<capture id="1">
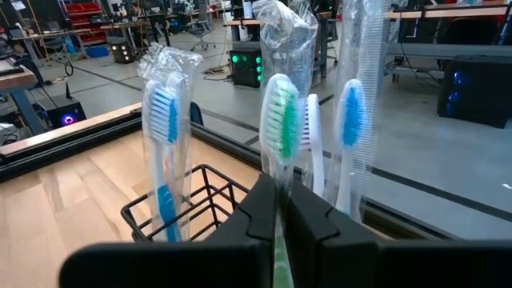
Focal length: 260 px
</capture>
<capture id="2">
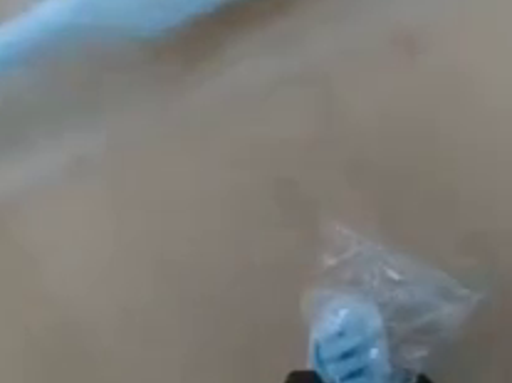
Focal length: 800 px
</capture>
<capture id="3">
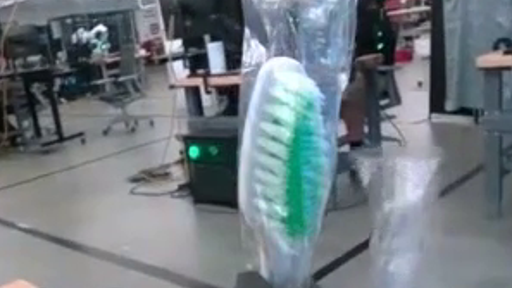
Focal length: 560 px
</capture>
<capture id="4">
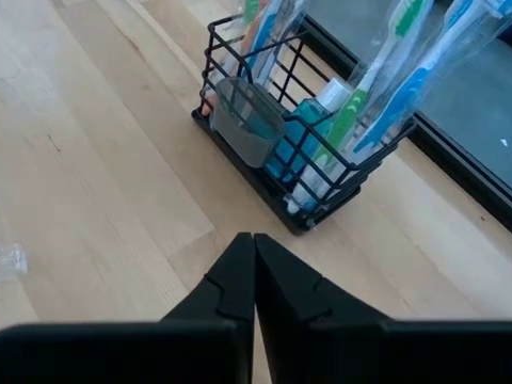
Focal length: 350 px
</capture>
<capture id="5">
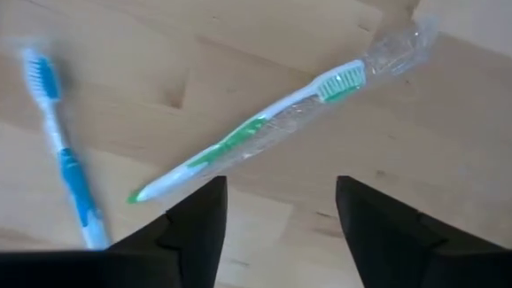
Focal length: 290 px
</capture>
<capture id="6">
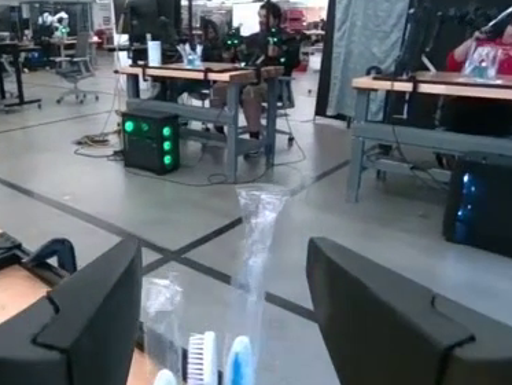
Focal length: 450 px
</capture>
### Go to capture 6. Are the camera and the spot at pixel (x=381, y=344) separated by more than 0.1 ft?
Yes.

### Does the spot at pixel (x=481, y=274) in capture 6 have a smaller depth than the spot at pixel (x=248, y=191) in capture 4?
No.

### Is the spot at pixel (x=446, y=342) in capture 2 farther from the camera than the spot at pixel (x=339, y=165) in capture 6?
No.

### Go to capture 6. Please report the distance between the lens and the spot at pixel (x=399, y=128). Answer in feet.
9.6

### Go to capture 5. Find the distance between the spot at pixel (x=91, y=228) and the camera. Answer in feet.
0.7

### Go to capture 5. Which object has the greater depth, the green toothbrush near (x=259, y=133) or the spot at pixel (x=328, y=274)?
spot at pixel (x=328, y=274)

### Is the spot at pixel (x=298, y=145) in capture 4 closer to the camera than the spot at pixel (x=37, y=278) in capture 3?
Yes.

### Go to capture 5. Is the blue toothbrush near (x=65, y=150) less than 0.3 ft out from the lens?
No.

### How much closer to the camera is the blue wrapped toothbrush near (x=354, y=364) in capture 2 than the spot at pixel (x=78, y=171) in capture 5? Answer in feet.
0.3

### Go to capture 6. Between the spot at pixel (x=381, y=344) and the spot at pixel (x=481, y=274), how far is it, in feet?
8.4

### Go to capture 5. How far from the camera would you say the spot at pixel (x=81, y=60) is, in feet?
0.6

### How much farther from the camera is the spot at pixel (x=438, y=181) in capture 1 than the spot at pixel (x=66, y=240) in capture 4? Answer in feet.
4.3

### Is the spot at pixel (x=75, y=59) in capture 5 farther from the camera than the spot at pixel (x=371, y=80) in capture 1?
Yes.

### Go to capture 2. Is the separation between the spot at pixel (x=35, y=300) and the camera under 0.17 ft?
No.

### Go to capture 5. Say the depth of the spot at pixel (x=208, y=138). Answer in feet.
0.6

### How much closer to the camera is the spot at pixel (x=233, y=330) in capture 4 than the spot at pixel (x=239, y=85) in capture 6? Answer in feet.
11.1

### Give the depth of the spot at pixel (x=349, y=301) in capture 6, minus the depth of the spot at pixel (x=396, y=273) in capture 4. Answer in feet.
-0.7

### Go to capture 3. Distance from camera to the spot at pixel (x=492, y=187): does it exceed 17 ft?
No.

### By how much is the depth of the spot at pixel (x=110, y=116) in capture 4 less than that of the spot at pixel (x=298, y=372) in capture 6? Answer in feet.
4.4

